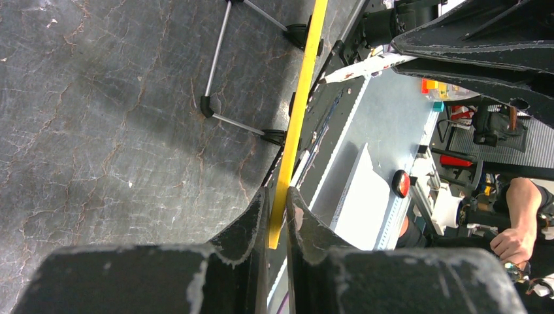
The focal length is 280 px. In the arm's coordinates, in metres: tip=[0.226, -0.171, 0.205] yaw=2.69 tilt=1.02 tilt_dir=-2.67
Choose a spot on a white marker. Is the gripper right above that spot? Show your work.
White marker: at (379, 62)
Spot straight below the gripper: (145, 158)
Error right in the image ≈ 0.080 m
Error up in the image ≈ 0.076 m
Image right, in the arm's axes = (cos(yaw), sin(yaw)) = (cos(2.69), sin(2.69)) = (-0.900, 0.436)
Image up, in the arm's axes = (-sin(yaw), cos(yaw)) = (-0.436, -0.900)
Move = error right · image right + error up · image up = 0.080 · (-0.900, 0.436) + 0.076 · (-0.436, -0.900) = (-0.105, -0.034) m
Target = tip + move = (0.226, -0.171) + (-0.105, -0.034) = (0.121, -0.205) m
Length of the move = √((-0.105)² + (-0.034)²) = 0.110 m
Lined up (within 0.02 m)? 0.110 ≥ 0.02, so no
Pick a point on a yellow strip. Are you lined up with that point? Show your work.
Yellow strip: at (318, 16)
Spot straight below the gripper: (145, 158)
Error right in the image ≈ 0.021 m
Error up in the image ≈ 0.091 m
Image right, in the arm's axes = (cos(yaw), sin(yaw)) = (cos(2.69), sin(2.69)) = (-0.900, 0.436)
Image up, in the arm's axes = (-sin(yaw), cos(yaw)) = (-0.436, -0.900)
Move = error right · image right + error up · image up = 0.021 · (-0.900, 0.436) + 0.091 · (-0.436, -0.900) = (-0.059, -0.073) m
Target = tip + move = (0.226, -0.171) + (-0.059, -0.073) = (0.167, -0.244) m
Length of the move = √((-0.059)² + (-0.073)²) = 0.094 m
Lined up (within 0.02 m)? 0.094 ≥ 0.02, so no
